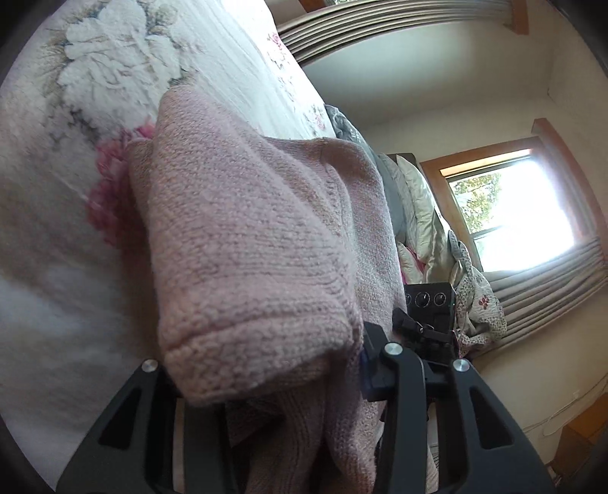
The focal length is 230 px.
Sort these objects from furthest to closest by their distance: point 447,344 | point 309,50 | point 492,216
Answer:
point 492,216
point 309,50
point 447,344

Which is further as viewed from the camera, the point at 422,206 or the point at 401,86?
the point at 401,86

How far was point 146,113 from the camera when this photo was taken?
0.312ft

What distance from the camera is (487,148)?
1427 mm

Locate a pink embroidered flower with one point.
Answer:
(108,197)

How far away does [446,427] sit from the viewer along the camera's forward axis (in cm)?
4.9

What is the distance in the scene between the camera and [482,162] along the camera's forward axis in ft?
4.804

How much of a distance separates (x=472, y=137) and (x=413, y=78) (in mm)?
735

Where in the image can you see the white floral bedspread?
(125, 68)

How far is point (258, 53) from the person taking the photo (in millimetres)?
310

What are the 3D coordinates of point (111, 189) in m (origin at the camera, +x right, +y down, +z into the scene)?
(-0.090, -0.028, 0.077)

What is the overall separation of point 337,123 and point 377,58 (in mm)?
927

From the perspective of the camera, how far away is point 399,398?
5.6 cm

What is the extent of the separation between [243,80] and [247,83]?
1.2 cm

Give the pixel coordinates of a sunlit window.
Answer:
(512,212)

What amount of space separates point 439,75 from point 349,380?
2334 millimetres

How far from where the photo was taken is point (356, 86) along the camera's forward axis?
1.508 m

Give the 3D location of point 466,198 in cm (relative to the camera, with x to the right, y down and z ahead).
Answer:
(131.9, -42.2, 155.7)

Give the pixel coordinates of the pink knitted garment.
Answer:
(243,236)

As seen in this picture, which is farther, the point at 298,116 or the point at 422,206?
the point at 422,206

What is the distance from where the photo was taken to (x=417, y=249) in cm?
104.0
